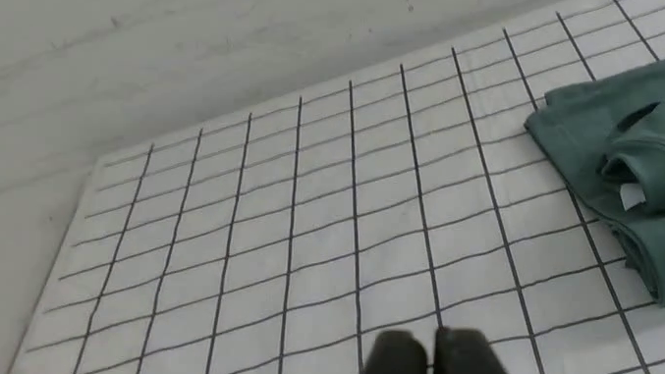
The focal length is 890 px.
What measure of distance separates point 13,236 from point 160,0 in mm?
235

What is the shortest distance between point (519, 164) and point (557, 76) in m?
0.112

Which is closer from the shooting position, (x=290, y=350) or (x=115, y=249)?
(x=290, y=350)

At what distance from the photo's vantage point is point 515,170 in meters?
0.580

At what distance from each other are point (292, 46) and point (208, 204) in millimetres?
182

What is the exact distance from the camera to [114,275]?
2.162 ft

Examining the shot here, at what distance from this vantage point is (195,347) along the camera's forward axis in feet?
1.814

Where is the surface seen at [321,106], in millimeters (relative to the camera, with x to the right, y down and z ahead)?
(-9, -69, 763)

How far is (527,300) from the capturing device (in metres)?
0.475

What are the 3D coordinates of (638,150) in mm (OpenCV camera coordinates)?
(164, -19, 465)

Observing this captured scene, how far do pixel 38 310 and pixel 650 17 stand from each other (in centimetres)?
51.1

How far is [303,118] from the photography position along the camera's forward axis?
2.486 feet

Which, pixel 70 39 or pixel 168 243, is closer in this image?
pixel 168 243

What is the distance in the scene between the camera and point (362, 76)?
78.7 centimetres

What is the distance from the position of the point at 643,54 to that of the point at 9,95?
54.7 cm

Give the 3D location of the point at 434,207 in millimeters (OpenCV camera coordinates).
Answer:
(67, 14, 579)

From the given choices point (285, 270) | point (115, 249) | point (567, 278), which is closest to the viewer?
point (567, 278)

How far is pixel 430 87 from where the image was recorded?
2.365ft

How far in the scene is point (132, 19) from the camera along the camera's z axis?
0.782 metres

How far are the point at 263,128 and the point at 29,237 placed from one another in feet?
0.697

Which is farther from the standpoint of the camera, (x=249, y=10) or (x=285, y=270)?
(x=249, y=10)

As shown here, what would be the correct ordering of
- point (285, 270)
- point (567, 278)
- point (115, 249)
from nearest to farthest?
point (567, 278), point (285, 270), point (115, 249)

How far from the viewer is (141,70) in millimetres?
808
